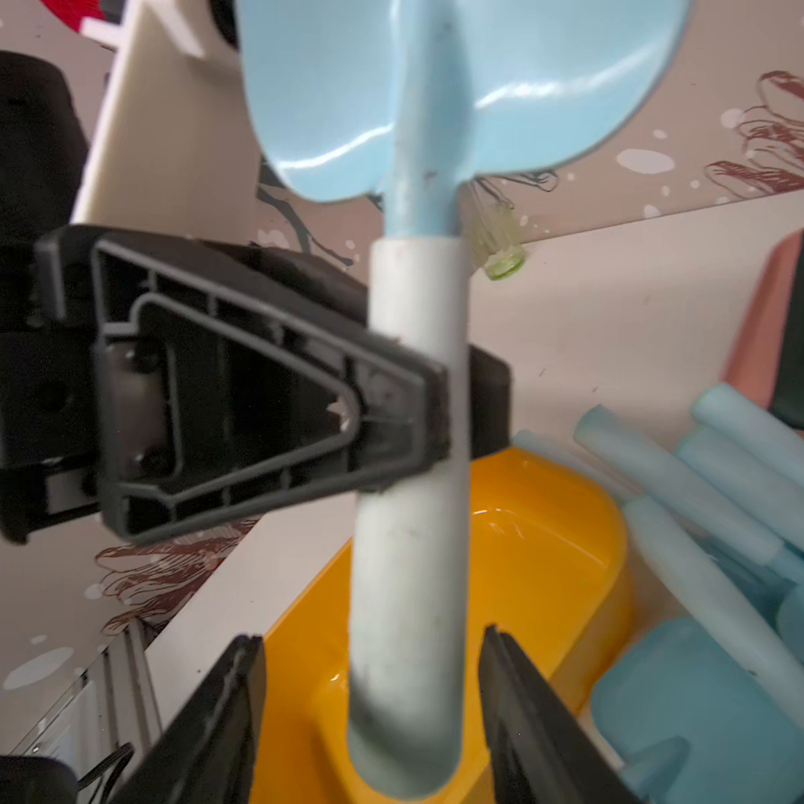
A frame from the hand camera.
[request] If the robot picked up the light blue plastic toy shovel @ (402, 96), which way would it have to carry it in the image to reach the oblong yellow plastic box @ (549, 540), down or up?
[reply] Down
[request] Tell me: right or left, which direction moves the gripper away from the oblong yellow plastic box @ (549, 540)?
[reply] Left
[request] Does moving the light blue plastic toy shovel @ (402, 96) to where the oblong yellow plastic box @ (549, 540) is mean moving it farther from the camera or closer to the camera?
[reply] Farther
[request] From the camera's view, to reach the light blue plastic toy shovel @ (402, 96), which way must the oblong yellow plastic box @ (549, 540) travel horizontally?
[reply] Left
